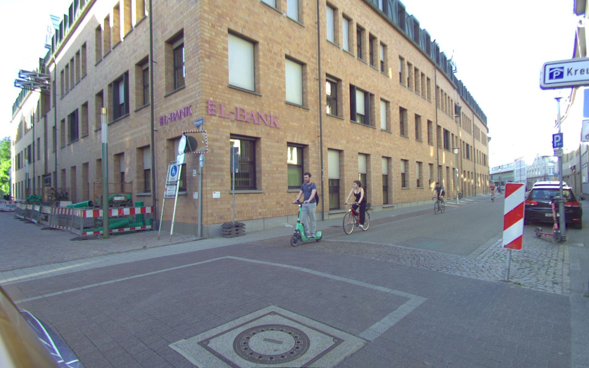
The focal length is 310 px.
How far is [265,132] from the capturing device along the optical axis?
40.3 ft

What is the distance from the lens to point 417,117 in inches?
996

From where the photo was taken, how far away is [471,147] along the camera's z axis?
1774 inches

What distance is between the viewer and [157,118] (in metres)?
12.5

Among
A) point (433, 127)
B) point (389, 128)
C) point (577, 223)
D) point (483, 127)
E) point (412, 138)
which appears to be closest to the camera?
point (577, 223)

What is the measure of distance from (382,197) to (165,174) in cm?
1328

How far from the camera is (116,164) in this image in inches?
633

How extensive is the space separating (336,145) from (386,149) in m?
5.94

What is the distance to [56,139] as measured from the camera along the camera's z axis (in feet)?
80.8

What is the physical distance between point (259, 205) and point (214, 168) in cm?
241

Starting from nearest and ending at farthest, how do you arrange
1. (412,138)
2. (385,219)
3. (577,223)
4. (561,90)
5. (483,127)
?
(561,90) < (577,223) < (385,219) < (412,138) < (483,127)

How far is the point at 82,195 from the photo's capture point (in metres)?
20.0

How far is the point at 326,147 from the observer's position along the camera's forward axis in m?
15.3

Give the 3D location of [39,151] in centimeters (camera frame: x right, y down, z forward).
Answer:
(-2569, -311, 3145)

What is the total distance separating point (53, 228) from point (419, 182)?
24.5 meters

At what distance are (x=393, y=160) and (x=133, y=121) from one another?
16.0 metres

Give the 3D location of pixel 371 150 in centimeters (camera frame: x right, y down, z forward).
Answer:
(502, -194, 1879)

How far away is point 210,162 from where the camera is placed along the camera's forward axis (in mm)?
10349

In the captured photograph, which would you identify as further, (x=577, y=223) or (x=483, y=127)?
(x=483, y=127)

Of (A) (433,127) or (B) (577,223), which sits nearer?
(B) (577,223)

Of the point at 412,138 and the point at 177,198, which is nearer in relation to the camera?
the point at 177,198

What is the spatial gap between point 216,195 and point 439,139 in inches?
1043

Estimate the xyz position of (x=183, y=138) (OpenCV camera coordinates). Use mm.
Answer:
(-4049, -1631, 11625)
